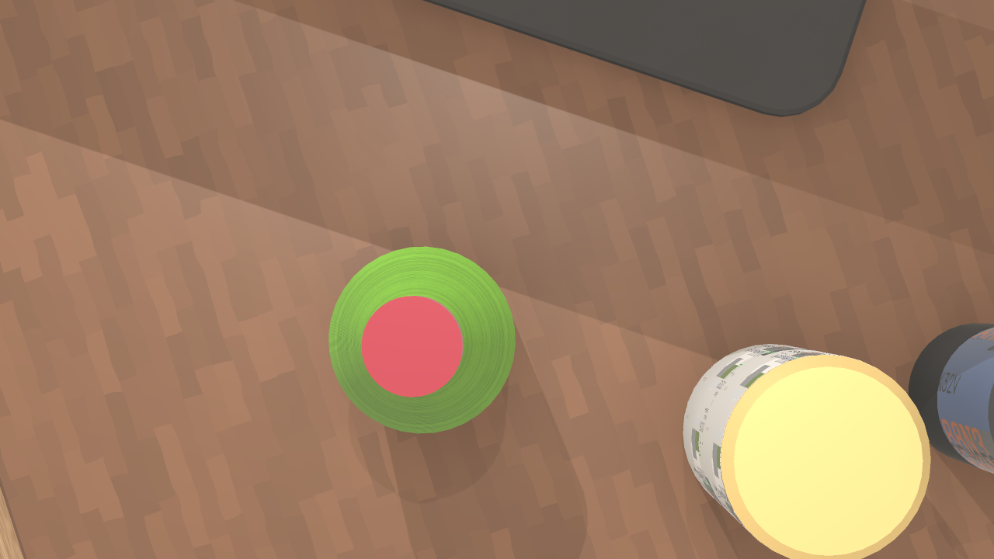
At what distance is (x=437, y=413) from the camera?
46.2 cm

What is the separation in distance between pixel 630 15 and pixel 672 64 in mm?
27

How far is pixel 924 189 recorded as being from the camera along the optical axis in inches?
23.87

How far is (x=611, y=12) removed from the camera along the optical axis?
1.958 ft

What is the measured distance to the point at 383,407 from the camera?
1.518ft

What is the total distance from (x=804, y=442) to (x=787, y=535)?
33mm

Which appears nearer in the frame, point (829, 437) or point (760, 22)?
point (829, 437)

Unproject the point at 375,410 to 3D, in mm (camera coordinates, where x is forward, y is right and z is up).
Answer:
(468, -40, -43)

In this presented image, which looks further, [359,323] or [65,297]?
[65,297]

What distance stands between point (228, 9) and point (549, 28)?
13.8cm

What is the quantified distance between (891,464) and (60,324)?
34.5cm

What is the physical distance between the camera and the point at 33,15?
0.607m

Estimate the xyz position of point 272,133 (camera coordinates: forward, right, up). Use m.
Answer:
(0.607, -0.096, 0.063)

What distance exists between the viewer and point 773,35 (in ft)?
1.958

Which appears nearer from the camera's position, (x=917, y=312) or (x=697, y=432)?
(x=697, y=432)

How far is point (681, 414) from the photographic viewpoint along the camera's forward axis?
0.605 meters

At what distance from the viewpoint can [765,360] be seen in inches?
20.83
